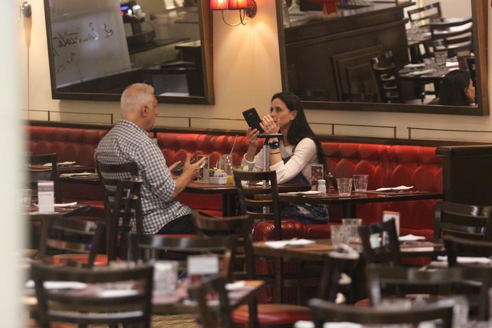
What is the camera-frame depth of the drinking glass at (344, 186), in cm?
1278.1
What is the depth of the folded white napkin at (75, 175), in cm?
1563.3
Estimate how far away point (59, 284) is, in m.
7.383
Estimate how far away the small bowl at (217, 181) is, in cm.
1378.9
